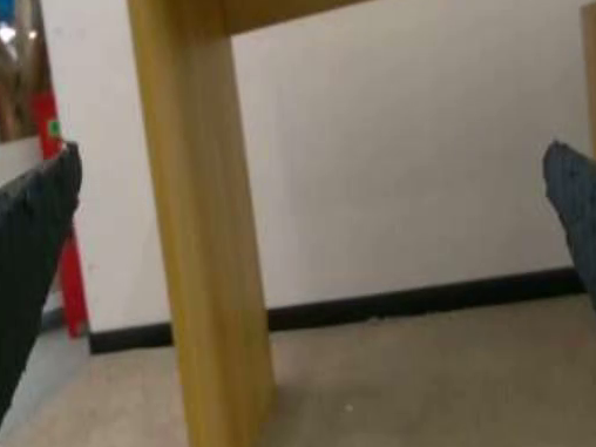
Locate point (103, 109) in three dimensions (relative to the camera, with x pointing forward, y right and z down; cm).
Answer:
(138.9, -48.9, -21.3)

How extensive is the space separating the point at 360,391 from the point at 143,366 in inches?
22.68

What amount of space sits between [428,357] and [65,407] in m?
0.78

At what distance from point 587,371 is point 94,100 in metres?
1.15

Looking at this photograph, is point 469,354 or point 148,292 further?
point 148,292

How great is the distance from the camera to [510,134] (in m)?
1.24

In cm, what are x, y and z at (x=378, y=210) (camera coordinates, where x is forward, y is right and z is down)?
(131.5, 18.1, -2.3)

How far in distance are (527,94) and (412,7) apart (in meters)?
0.28

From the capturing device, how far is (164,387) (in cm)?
124.7

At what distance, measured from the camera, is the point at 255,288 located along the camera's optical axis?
108.8 cm

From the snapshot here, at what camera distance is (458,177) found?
1.27 metres

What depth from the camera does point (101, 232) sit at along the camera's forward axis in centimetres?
144.2

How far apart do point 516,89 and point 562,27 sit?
13.0cm

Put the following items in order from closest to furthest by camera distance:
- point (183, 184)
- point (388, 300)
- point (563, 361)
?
point (183, 184)
point (563, 361)
point (388, 300)

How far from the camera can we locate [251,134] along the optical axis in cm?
134.9

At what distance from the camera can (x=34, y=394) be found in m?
1.34

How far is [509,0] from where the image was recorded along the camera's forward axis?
1206 millimetres

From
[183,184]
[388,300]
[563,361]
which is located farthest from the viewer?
[388,300]

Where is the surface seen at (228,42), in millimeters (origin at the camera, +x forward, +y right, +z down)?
(1054, -134, -256)

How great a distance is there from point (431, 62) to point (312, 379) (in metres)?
0.57

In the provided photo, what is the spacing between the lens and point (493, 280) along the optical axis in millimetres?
1281

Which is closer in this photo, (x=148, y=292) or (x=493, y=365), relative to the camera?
(x=493, y=365)

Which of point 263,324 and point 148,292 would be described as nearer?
point 263,324
